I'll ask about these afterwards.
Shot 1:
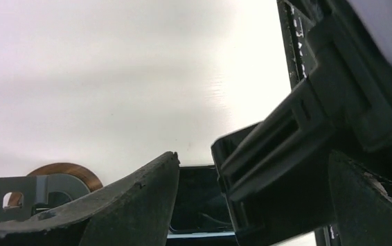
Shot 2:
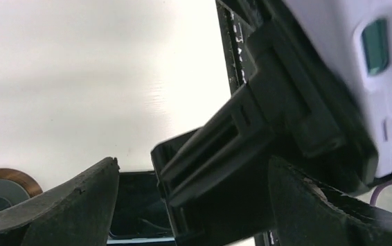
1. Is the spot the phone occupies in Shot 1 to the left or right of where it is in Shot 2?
right
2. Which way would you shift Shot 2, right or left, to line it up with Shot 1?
right
